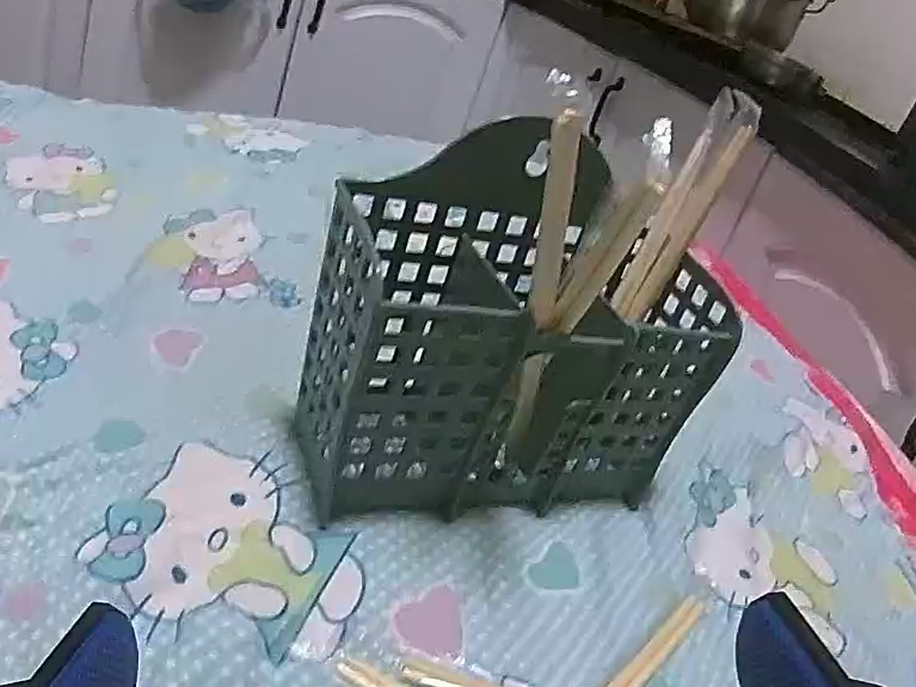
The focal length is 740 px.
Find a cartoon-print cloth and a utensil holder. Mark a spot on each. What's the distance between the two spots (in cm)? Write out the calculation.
Cartoon-print cloth: pixel (6, 399), depth ≈ 29.7 cm
Utensil holder: pixel (424, 335), depth ≈ 26.0 cm
Offset in the image plane ≈ 19.2 cm
Depth offset = 29.7 - 26.0 = 3.7 cm
Straight-line distance = √(offset in the image plane² + depth offset²) = √(19.2² + 3.7²) = 19.6 cm
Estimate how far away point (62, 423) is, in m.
0.299
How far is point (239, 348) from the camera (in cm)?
37.9
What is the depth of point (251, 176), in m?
0.550
